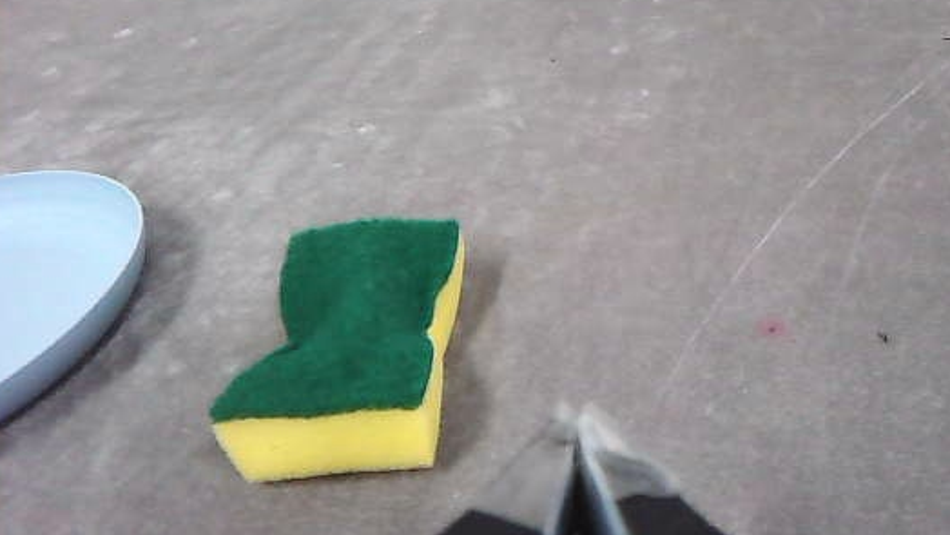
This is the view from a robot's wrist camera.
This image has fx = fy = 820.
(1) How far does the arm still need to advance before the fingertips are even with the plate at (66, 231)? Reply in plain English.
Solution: Measured along the approach axis, the fingertips are short of the plate by 0.263 metres.
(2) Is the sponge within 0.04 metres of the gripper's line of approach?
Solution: No
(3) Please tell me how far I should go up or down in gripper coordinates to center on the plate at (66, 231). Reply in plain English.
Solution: The up/down move of the end effector in its own frame that lines it up with the plate at (66, 231) is 0.051 metres down.
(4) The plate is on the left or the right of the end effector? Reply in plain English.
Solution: From the hand's current position, the plate is to the left.
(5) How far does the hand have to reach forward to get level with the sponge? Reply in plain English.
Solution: For the fingertips to be even with the sponge, the arm must advance 0.101 metres.
